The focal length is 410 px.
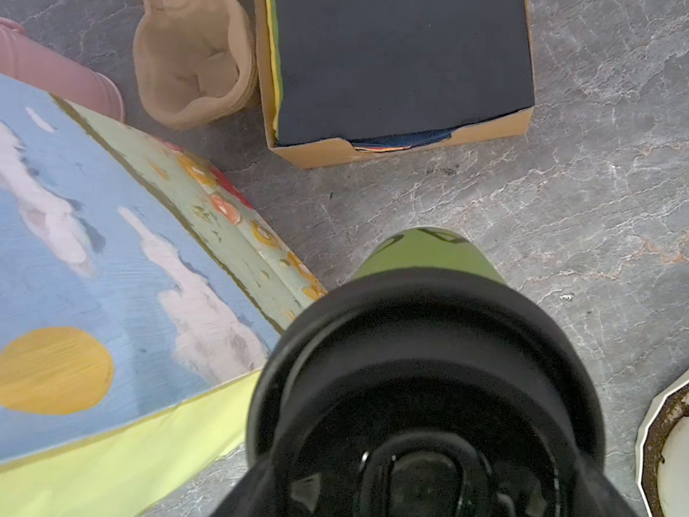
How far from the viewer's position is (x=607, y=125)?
29.7cm

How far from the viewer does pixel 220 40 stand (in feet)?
1.29

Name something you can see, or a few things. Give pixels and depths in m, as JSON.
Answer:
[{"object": "pulp cup carrier", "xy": [189, 20], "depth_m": 0.380}, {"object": "takeout coffee", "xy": [423, 334], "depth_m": 0.082}, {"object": "dark sheet", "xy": [399, 8], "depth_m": 0.309}]

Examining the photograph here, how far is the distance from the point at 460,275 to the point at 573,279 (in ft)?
0.89

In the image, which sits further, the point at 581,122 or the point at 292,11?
the point at 292,11

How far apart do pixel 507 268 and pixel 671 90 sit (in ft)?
0.62

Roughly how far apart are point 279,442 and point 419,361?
35 mm

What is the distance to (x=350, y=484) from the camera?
90mm

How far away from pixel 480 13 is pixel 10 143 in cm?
28.5

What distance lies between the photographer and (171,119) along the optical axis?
372 millimetres

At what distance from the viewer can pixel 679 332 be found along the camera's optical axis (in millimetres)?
276

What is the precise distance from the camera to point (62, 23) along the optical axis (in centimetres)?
48.6

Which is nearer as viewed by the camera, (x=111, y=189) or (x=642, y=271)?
(x=111, y=189)

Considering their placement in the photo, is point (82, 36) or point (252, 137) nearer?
point (252, 137)

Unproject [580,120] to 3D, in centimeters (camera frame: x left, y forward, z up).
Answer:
(-19.7, 30.4, 10.7)

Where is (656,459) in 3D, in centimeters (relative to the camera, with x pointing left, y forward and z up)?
(-23.6, 27.4, -14.3)

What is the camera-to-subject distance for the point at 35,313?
0.15 metres

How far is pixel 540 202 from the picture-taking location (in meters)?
0.31
